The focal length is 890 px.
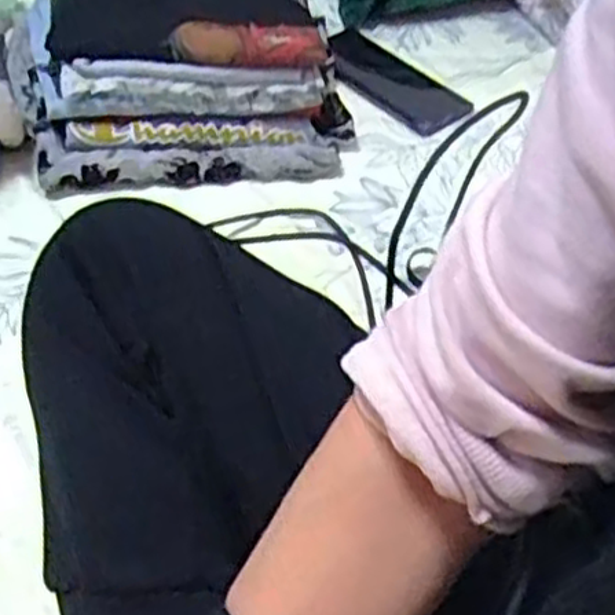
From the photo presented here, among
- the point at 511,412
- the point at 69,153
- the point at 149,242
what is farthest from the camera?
the point at 69,153

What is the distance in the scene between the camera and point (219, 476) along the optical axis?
0.456m

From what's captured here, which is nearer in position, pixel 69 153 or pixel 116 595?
pixel 116 595

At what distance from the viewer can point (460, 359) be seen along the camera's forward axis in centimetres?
32.4

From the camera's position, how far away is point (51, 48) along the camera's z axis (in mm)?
717

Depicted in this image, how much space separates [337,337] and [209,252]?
0.087m

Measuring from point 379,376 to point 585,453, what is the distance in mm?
79

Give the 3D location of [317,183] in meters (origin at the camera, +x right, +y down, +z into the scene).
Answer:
(0.008, -0.108, 0.771)

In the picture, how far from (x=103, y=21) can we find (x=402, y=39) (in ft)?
1.125

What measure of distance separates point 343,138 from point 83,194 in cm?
24.2

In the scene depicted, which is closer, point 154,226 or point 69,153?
point 154,226

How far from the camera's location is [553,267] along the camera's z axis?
0.292 metres

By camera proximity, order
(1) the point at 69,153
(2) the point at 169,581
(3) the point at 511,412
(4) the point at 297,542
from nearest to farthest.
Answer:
1. (3) the point at 511,412
2. (4) the point at 297,542
3. (2) the point at 169,581
4. (1) the point at 69,153

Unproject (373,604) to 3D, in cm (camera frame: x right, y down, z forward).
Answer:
(2.5, 11.5, 36.7)

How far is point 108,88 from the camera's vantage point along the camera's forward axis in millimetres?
714

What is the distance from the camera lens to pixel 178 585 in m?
0.442

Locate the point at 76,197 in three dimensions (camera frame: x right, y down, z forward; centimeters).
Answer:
(-18.9, -9.0, 71.6)

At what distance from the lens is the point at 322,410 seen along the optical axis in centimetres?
48.3

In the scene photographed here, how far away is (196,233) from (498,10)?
662 millimetres

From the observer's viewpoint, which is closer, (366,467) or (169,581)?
(366,467)

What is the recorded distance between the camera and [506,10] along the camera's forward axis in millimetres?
1032

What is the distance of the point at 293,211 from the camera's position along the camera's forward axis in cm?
73.7

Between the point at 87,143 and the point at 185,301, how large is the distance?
11.78 inches
